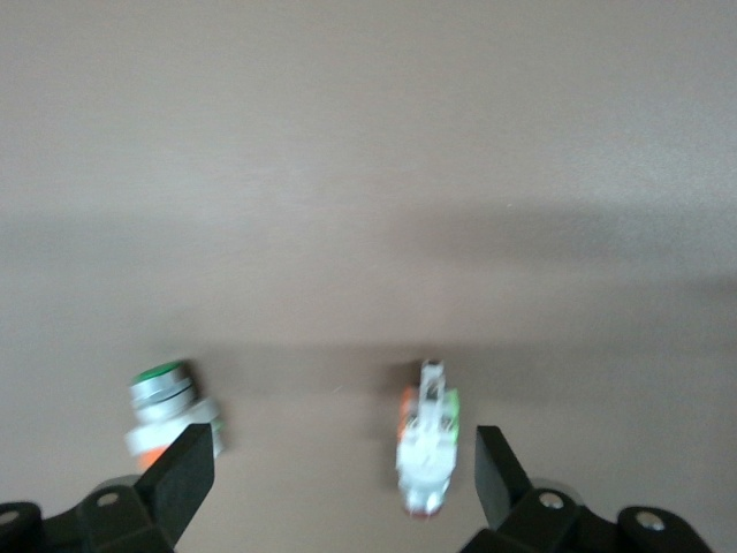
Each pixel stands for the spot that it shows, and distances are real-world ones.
I'd like to know the distance between the point at (111,232) and the point at (449,92).
Answer:
Around 21.3 cm.
Is there a green cap in view? (yes/no)
Answer:
Yes.
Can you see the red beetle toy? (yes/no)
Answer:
No.
